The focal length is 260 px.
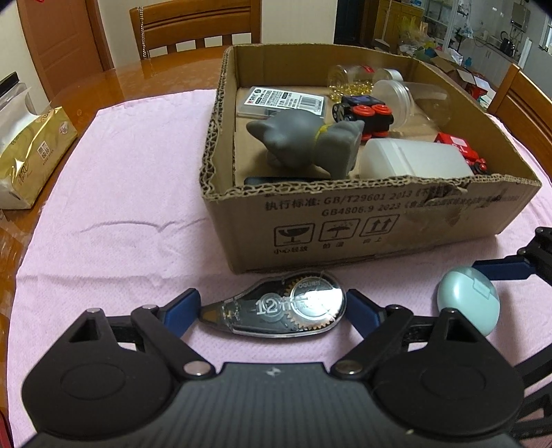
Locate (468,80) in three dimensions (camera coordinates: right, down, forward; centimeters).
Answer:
(225.5, -175.8, 191.7)

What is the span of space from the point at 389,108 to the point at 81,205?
1.037 ft

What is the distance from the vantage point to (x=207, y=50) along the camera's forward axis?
428mm

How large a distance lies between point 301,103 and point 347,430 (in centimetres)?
26.3

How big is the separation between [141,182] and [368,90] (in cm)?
26.2

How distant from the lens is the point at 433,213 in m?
0.130

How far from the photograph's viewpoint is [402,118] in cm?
20.9

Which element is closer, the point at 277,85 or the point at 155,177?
the point at 155,177

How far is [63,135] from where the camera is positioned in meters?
0.238

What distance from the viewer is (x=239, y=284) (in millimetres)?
161

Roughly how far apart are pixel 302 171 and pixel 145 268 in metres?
0.133

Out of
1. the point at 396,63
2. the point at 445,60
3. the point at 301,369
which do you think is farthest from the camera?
the point at 445,60

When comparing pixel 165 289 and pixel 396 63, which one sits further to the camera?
pixel 396 63

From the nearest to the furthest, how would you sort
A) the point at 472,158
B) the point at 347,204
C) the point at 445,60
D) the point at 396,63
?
the point at 347,204 < the point at 472,158 < the point at 396,63 < the point at 445,60

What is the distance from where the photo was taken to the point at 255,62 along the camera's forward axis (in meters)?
0.261

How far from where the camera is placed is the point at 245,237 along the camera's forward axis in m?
0.128

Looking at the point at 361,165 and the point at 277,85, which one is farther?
the point at 277,85

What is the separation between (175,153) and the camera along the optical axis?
23.1 centimetres

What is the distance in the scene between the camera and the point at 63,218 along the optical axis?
0.190 m

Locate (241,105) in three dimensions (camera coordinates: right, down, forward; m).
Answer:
(-0.032, -0.126, 0.235)

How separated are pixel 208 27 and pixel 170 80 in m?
0.415

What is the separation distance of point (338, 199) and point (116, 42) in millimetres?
2333

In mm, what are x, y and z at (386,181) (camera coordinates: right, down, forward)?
(51, -23, 106)
